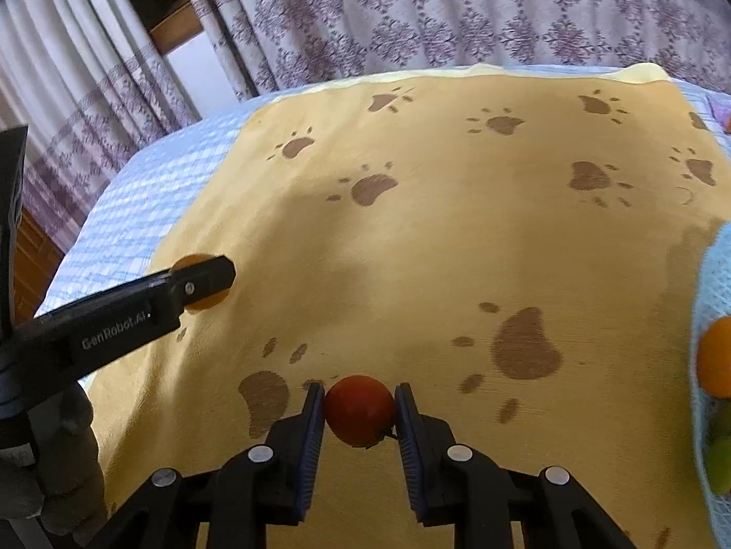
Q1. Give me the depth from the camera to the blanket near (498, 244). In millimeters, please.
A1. About 198 millimeters.

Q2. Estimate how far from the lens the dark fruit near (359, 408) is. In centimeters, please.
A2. Somewhere near 11.0 centimeters.

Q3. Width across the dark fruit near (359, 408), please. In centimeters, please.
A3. Best guess: 2.5 centimeters.

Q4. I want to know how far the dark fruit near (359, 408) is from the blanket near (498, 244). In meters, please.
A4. Roughly 0.151 meters in a straight line.

